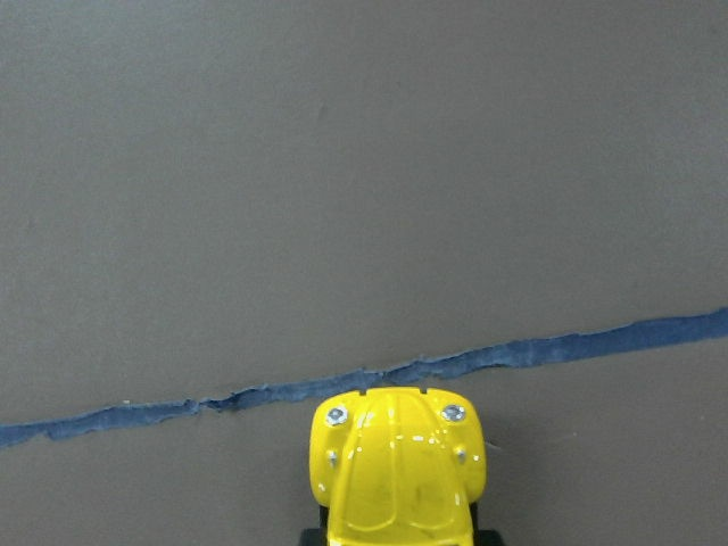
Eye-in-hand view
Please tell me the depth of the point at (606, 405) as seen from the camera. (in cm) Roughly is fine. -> 18
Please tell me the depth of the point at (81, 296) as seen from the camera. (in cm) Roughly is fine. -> 20
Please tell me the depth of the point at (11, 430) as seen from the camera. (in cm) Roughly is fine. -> 19
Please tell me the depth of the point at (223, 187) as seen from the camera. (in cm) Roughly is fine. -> 21
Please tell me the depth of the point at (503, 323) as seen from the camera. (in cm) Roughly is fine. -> 19
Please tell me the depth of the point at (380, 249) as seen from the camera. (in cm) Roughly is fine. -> 20
